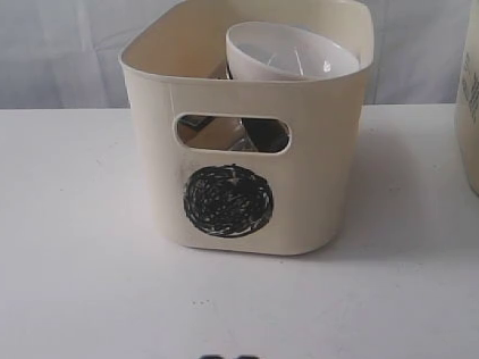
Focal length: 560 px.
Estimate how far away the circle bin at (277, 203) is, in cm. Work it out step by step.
Physical span ≈ 15.5 cm
Edge pixels: (135, 127), (358, 127)
Span in pixels = 358 - 135 = 223 px
Depth = focal length × physical span / span in pixels = 560 × 15.5 / 223 = 38.9 cm
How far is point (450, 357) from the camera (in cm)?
34.8
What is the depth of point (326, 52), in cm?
48.3
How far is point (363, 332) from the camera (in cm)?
36.7
